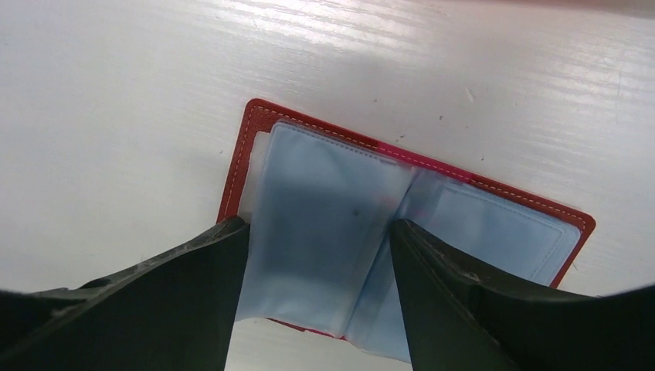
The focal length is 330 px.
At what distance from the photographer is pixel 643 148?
0.138 meters

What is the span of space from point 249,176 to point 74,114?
0.086m

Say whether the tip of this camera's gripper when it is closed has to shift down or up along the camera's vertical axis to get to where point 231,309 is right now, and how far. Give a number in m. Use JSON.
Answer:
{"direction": "down", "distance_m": 0.028}

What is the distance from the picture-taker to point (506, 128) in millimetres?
139

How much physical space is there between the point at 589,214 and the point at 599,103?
0.161 ft

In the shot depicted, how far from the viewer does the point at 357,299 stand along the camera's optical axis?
0.528 ft

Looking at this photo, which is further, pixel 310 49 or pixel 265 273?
pixel 265 273

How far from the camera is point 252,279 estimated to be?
159 mm

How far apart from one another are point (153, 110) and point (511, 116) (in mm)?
155

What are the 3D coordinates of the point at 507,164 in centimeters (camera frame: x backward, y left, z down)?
(-14.4, -7.9, -0.9)

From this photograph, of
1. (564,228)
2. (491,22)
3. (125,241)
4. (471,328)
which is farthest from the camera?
(125,241)

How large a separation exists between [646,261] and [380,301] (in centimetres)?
12.4

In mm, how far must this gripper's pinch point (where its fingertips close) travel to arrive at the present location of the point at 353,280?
33

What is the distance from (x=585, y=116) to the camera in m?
0.135

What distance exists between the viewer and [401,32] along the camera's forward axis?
0.430 ft

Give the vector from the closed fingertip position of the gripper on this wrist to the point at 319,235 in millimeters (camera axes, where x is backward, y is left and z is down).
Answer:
(-2, 0, 5)

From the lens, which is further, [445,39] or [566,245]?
[566,245]

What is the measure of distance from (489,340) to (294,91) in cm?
11.3

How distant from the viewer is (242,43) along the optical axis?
0.449 feet

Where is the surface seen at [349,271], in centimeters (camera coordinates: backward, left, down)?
(-15.7, -1.2, 4.1)

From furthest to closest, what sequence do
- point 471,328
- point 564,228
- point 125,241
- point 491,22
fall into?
1. point 125,241
2. point 564,228
3. point 491,22
4. point 471,328

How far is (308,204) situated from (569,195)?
0.380ft

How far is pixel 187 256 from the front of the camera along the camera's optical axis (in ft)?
0.308

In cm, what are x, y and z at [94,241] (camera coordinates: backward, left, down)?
(-17.2, 12.0, 3.0)

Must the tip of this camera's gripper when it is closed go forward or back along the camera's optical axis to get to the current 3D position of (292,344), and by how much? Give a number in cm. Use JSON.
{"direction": "forward", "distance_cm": 3.4}

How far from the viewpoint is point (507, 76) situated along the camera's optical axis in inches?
5.24
